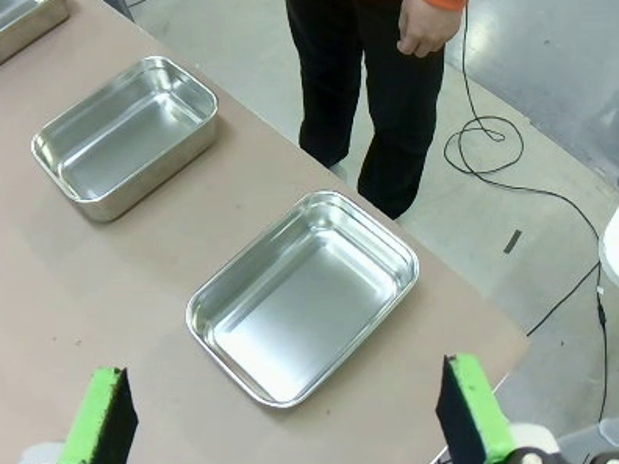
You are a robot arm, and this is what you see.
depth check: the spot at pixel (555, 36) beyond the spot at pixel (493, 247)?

Yes

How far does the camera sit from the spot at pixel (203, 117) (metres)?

Approximately 0.60 m

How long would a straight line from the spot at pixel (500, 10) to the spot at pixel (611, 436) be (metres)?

Approximately 1.76 m

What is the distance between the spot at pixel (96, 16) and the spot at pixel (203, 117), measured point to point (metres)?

Approximately 0.28 m

